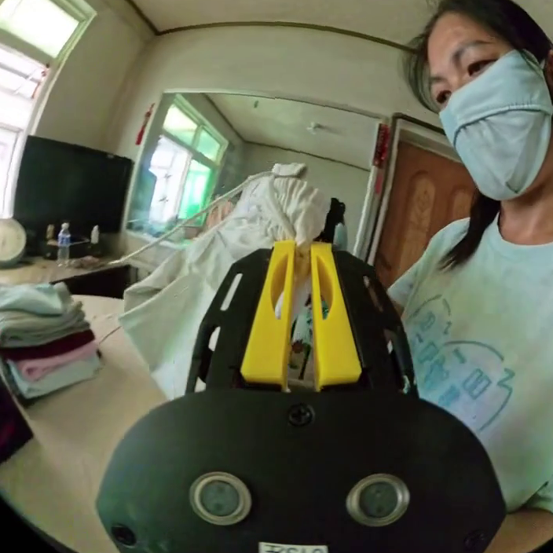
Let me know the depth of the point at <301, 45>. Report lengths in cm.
96.4 centimetres
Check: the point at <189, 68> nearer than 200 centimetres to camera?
yes
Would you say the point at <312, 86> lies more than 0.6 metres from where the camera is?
yes
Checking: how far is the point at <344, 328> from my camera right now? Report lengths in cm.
7.7 centimetres
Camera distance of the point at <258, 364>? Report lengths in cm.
6.9 centimetres
